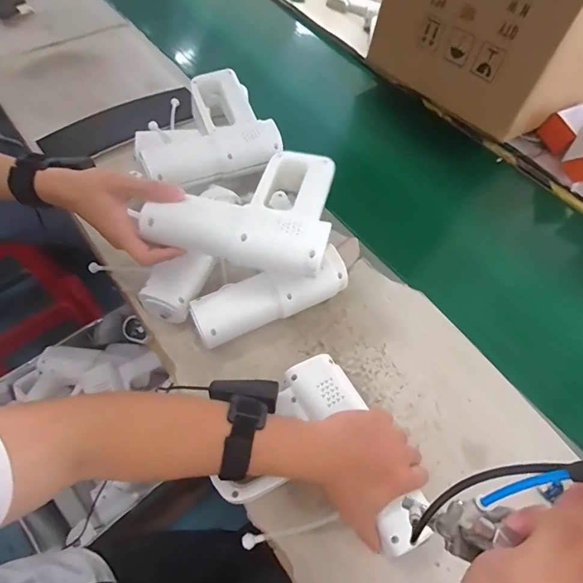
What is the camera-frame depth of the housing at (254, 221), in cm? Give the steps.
Edge pixels: (142, 206), (329, 230)
True span parallel to the image plane ≈ 23.8 cm
Span in the image = √((329 − 142)² + (230 − 206)²) = 189 px
Focal length ≈ 410 px
Distance = focal length × true span ÷ span in the image = 410 × 23.8 ÷ 189 = 51.6 cm
